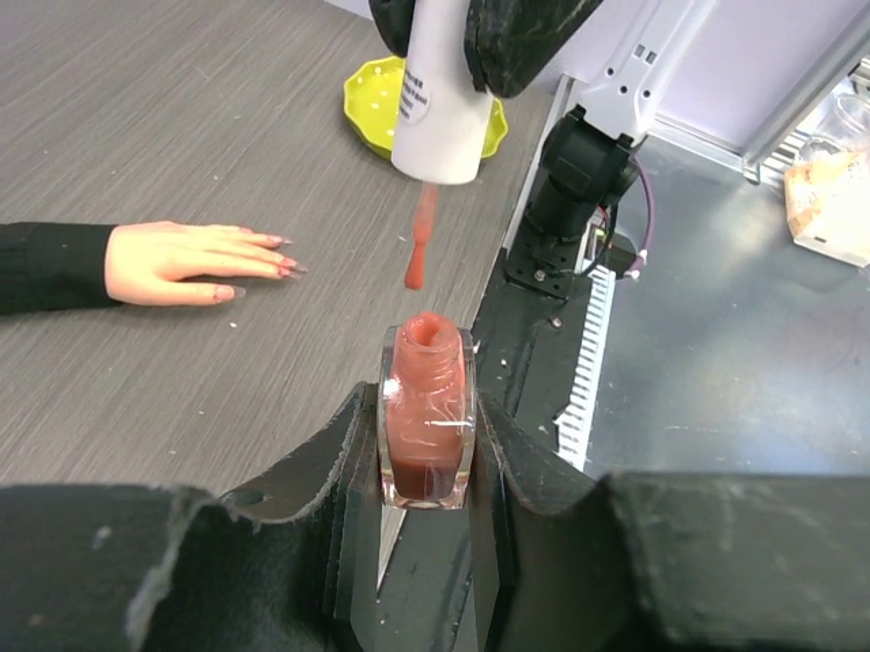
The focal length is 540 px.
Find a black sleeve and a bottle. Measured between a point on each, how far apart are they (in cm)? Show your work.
Black sleeve: pixel (52, 264), depth ~ 38.7 cm
Bottle: pixel (427, 410), depth ~ 10.7 cm
Offset in the image plane ~ 28.7 cm
Depth offset = 38.7 - 10.7 = 28.0 cm
Distance = sqrt(offset in the image plane**2 + depth offset**2) = sqrt(28.7**2 + 28.0**2) = 40.1 cm
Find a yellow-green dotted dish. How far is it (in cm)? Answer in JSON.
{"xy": [373, 91], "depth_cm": 63.6}
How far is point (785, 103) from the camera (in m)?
0.69
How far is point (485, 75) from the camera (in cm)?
7.8
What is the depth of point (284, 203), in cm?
52.7
